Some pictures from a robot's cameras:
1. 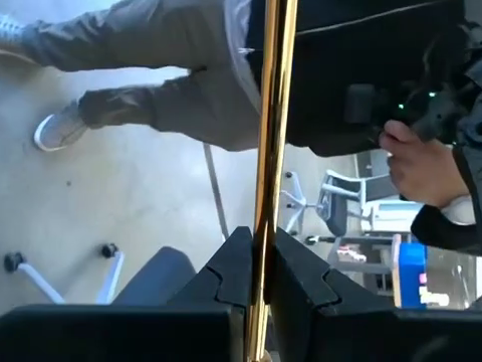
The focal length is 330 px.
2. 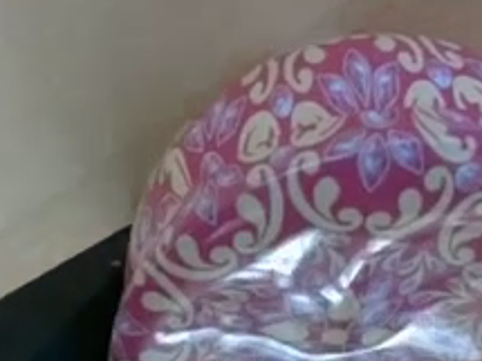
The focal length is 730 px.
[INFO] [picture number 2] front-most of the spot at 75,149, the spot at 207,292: spot at 207,292
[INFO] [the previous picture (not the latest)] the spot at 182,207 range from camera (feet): 6
